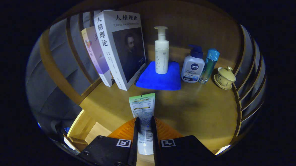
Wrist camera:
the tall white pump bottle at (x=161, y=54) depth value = 22.0 centimetres
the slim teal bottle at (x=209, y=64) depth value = 18.1 centimetres
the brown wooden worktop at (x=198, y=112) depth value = 16.9 centimetres
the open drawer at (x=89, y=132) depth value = 21.4 centimetres
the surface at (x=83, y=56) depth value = 52.4 centimetres
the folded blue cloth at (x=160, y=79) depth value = 24.3 centimetres
